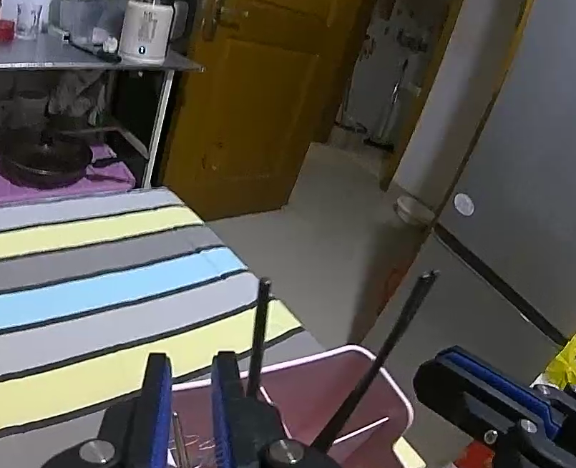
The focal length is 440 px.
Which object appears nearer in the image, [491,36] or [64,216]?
[64,216]

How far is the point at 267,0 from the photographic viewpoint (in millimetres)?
1437

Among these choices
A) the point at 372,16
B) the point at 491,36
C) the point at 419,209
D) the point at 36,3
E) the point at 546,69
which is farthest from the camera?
the point at 372,16

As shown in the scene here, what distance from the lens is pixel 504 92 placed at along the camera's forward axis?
3.130 feet

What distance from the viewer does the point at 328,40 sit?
1795 millimetres

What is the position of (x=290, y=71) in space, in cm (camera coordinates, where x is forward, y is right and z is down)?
(175.0, 3.3, -66.8)

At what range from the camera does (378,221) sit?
2629 mm

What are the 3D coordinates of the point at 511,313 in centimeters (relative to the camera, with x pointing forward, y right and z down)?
(100.2, 57.7, 18.8)

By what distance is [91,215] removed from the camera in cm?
51.6

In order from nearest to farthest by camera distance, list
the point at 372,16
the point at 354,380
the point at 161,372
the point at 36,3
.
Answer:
the point at 161,372, the point at 354,380, the point at 36,3, the point at 372,16

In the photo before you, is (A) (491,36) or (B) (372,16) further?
(B) (372,16)

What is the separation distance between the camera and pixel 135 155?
4.753 ft

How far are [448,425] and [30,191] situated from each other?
1.418 meters

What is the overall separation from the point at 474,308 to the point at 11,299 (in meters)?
1.053

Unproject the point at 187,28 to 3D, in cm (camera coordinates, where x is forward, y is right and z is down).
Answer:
(118.1, -27.2, -61.0)

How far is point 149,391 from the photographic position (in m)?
0.094

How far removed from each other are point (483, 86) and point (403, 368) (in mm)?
2037

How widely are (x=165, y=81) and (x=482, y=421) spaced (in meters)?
1.311

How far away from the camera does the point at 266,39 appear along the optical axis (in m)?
1.543

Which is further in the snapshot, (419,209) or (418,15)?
(418,15)

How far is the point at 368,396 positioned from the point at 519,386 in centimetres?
13.1

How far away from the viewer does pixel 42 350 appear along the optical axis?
0.327 m

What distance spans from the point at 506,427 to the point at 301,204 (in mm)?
2291
